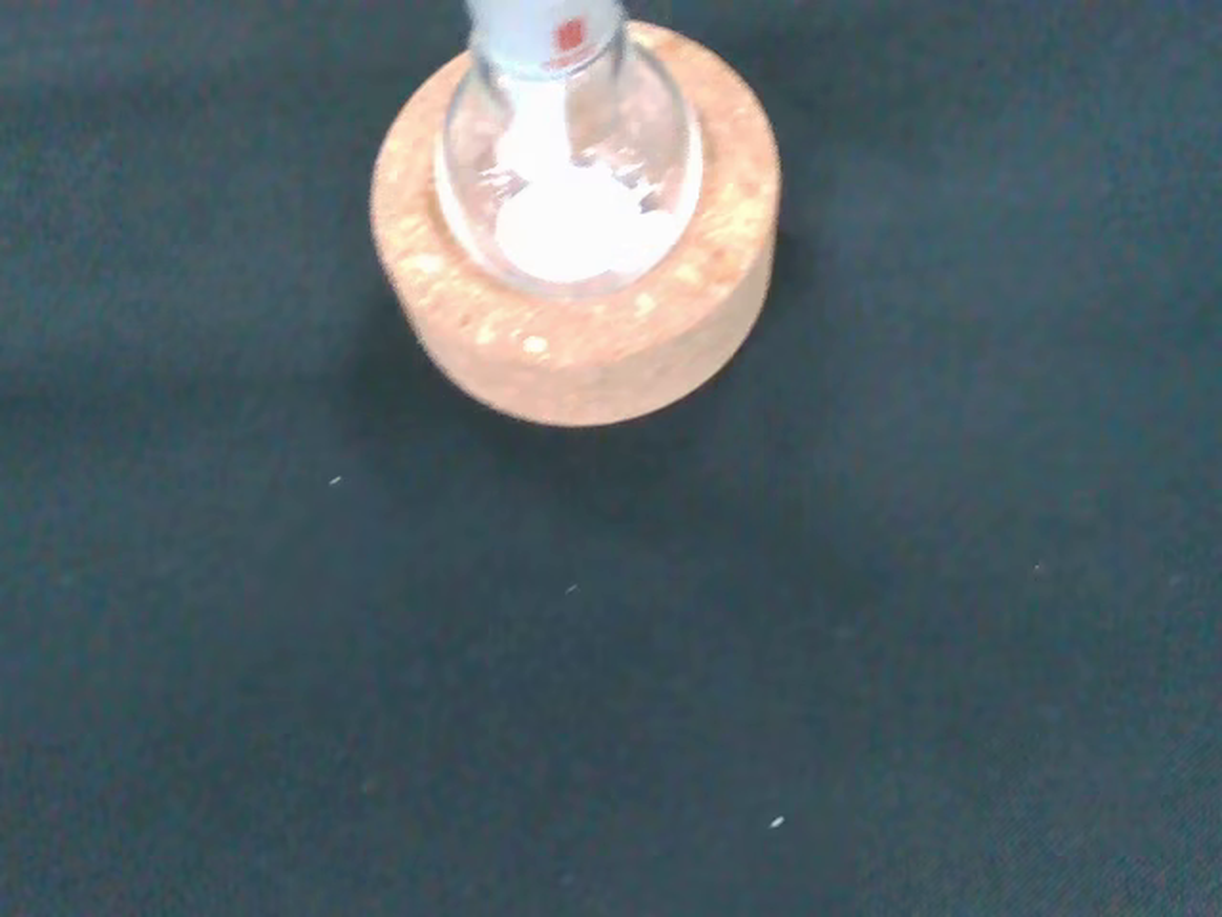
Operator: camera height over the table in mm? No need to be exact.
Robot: approximately 215 mm
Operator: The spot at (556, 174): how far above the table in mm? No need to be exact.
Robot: approximately 46 mm
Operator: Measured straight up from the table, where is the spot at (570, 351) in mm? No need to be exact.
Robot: approximately 29 mm
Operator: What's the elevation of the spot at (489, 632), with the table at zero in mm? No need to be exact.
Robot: approximately 0 mm
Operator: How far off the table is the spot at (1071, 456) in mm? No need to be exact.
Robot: approximately 0 mm
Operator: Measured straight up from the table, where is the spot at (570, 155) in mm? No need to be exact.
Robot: approximately 49 mm
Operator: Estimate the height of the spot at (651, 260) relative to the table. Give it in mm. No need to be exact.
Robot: approximately 32 mm
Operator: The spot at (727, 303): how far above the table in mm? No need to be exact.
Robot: approximately 25 mm
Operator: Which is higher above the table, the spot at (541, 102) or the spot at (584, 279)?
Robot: the spot at (541, 102)
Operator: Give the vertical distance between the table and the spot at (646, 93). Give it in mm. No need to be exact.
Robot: approximately 50 mm
